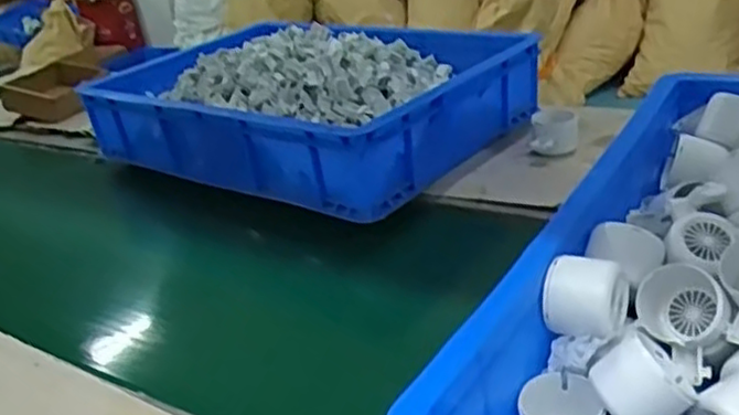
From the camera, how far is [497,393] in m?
0.52

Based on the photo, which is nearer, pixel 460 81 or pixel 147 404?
pixel 147 404

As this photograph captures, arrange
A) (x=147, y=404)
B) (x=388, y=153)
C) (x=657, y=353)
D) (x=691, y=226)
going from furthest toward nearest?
1. (x=388, y=153)
2. (x=147, y=404)
3. (x=691, y=226)
4. (x=657, y=353)

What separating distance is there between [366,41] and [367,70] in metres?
0.08

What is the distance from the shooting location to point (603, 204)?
2.167 feet

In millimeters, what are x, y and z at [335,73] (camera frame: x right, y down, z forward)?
(-46, -182, 1044)

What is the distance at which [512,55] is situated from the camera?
1027mm

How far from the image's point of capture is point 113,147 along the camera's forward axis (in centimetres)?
115.3

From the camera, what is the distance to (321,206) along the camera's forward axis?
0.91 meters

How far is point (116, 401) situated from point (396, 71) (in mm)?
599

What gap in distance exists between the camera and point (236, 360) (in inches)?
49.95

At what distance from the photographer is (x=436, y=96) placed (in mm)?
909

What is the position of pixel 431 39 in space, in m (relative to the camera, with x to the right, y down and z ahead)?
(0.097, -0.263, 1.200)

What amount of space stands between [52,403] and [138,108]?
461 millimetres

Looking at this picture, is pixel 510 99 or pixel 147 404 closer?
pixel 147 404

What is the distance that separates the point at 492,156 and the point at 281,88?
29.1 cm

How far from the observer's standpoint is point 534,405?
55.0 cm

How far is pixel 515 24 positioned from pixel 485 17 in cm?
17.4

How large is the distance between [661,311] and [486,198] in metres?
0.35

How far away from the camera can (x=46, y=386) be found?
717 mm

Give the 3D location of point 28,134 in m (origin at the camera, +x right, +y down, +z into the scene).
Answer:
(-0.572, -0.123, 1.285)

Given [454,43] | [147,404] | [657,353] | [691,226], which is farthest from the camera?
[454,43]

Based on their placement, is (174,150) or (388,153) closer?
(388,153)
